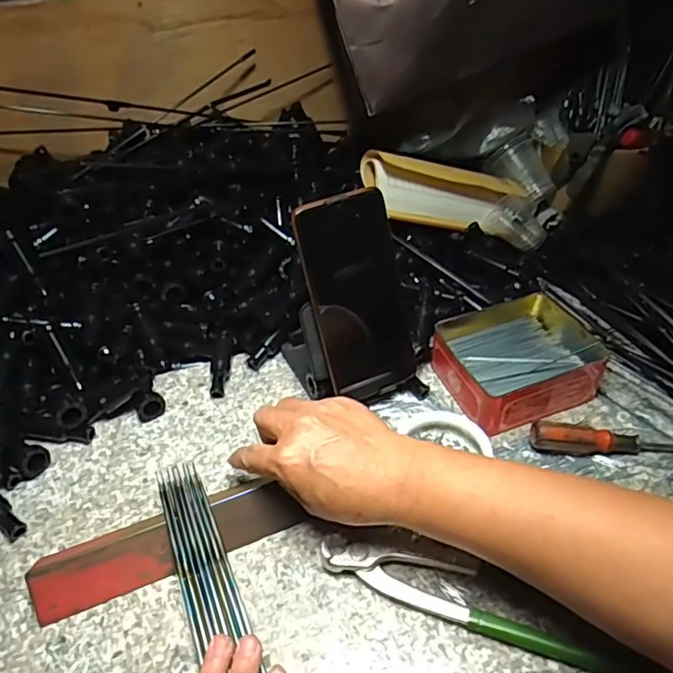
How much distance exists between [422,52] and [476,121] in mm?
163

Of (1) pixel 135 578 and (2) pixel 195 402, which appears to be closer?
(1) pixel 135 578

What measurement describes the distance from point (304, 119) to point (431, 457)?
19.06 inches

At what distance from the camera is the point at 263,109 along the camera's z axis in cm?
65.0

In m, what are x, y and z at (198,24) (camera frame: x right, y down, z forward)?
(-0.145, -0.326, 0.583)

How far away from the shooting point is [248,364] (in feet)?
1.758

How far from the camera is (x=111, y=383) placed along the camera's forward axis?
0.504 m

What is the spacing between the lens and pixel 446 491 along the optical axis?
0.322 metres

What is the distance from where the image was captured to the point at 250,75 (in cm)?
62.5

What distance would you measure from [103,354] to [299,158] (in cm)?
30.8

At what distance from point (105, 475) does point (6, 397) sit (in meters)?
0.113

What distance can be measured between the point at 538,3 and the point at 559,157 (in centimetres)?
17.8

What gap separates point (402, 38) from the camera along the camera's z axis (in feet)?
1.819

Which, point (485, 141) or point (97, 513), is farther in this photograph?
point (485, 141)

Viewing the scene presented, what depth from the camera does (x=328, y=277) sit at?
43.7 centimetres

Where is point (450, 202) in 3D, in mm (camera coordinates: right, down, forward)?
(131, -154, 639)

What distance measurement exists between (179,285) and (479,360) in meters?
0.290

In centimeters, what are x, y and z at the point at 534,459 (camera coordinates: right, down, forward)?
(15.8, 9.8, 44.5)

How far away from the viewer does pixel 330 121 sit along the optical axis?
696 millimetres

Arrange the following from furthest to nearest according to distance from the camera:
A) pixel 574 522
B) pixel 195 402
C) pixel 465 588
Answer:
pixel 195 402 → pixel 465 588 → pixel 574 522

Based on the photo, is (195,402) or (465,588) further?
(195,402)

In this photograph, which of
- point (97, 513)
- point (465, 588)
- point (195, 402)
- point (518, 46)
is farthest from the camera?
point (518, 46)

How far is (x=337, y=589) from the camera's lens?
0.374 meters
